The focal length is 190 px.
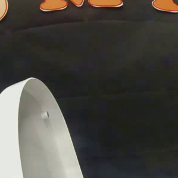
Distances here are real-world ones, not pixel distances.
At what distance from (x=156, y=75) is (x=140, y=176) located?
2.374 feet

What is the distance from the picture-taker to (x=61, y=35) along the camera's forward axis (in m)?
0.926

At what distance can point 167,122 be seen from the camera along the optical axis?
1.041m

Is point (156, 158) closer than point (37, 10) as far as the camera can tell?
No

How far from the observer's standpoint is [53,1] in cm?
89.0

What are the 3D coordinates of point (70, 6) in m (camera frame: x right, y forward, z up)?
(-0.063, 0.901, 0.480)

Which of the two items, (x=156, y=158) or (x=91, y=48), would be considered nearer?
(x=91, y=48)

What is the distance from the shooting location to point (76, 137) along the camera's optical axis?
105.5 centimetres

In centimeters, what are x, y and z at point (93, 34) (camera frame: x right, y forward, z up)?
(3.2, 93.3, 31.2)

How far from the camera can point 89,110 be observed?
1017mm

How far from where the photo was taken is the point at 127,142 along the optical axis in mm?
1065

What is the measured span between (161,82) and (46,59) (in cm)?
59.6

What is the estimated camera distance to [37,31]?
91.7 cm

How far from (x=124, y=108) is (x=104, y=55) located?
1.067 ft

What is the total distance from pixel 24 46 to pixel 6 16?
22.0 centimetres

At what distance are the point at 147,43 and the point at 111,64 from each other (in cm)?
23.3

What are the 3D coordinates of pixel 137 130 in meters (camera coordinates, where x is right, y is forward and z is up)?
(0.279, 1.050, -0.250)

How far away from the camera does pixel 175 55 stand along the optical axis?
0.968 meters

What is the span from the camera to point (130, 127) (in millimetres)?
1044

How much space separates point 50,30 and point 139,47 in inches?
17.15
